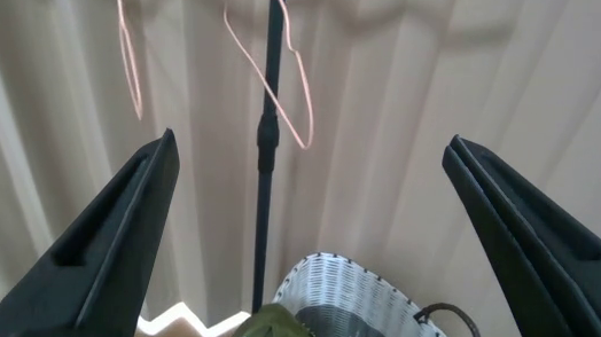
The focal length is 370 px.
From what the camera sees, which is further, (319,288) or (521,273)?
(319,288)

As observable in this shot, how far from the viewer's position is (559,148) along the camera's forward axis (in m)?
0.74

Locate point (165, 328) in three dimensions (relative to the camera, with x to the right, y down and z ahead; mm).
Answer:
(-397, 472, 1078)

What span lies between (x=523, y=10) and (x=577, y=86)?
0.622 ft

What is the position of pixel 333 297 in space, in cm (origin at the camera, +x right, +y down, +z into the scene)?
(7.3, 29.1, 84.3)

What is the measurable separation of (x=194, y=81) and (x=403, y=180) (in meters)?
0.45

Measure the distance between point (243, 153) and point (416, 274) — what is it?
558mm

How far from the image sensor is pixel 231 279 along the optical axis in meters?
0.96

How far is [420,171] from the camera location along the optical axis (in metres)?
0.76

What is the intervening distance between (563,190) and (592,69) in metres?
0.29

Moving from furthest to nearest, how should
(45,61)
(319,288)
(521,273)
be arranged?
(319,288) → (45,61) → (521,273)

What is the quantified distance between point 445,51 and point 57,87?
0.65m

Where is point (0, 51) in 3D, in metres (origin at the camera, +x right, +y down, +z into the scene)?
(-0.489, -0.191, 0.576)

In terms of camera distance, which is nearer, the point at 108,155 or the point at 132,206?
the point at 132,206

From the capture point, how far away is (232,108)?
66.3 centimetres

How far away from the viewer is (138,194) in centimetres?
15.7

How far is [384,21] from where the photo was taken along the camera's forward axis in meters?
0.58

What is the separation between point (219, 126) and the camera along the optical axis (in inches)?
26.98

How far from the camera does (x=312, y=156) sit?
728mm

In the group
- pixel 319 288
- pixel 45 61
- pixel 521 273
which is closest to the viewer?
pixel 521 273

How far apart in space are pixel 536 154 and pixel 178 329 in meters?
1.02

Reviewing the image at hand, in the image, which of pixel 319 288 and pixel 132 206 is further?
pixel 319 288

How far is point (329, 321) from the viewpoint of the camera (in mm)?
888
